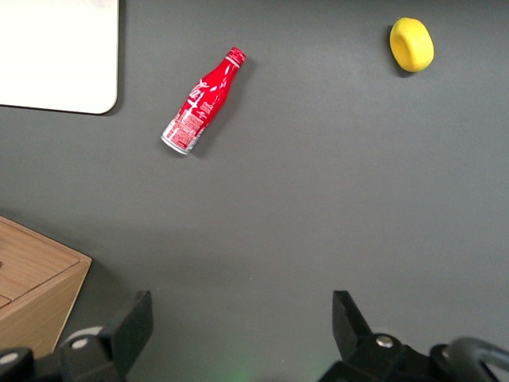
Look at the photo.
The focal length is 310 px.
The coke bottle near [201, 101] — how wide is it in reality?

around 5.0 cm

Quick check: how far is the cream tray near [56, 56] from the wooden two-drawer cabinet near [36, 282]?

around 36.7 cm

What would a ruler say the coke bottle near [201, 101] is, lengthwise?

around 19.2 cm

